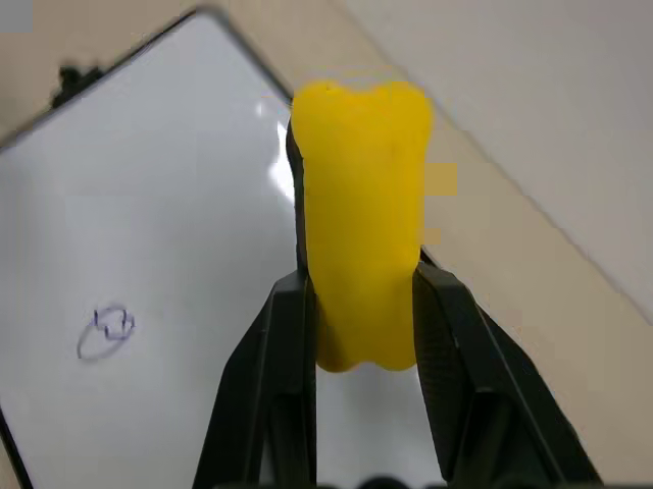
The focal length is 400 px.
object width the eraser - 2.9 cm.
true length of the eraser - 6.4 cm.
estimated 3D distance, the eraser to the squiggle - 15.0 cm.
